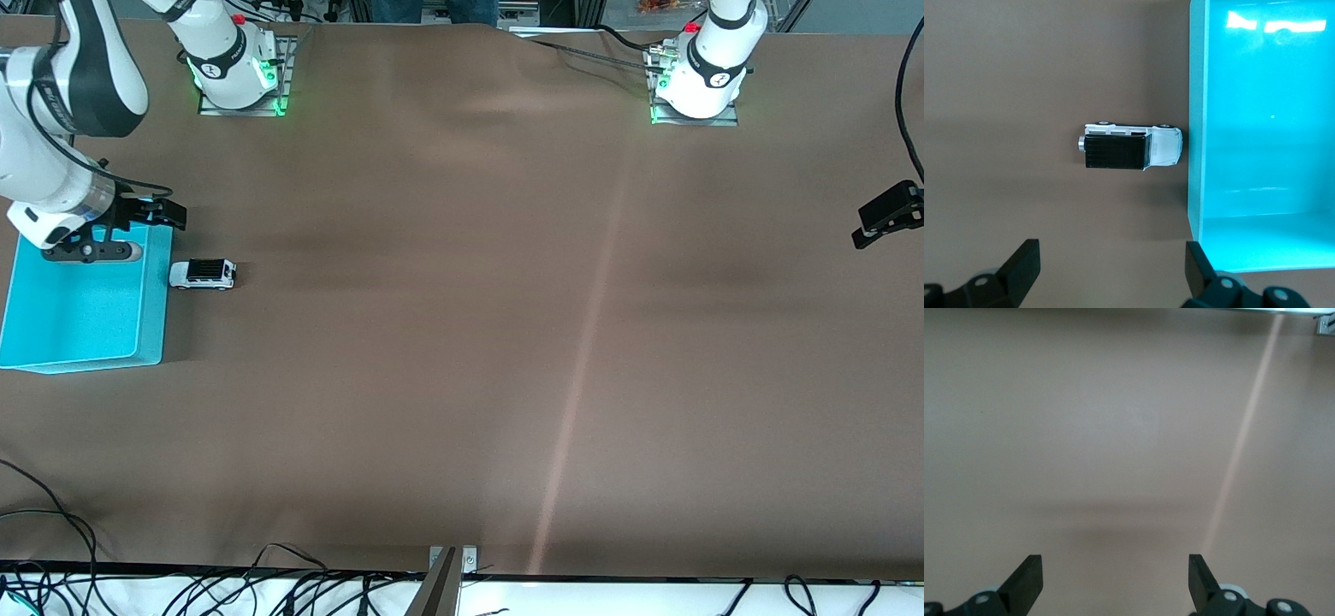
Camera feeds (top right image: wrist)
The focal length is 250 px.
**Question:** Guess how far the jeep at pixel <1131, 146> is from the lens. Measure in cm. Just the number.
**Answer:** 29.7

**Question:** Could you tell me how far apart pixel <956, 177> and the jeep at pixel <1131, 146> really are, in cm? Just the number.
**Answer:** 25.9

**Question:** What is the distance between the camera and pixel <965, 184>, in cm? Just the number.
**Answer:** 35.6

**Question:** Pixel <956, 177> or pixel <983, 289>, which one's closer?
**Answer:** pixel <983, 289>

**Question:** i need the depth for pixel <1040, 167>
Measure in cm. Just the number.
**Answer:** 35.0

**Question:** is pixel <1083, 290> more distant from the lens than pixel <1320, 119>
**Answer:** Yes.

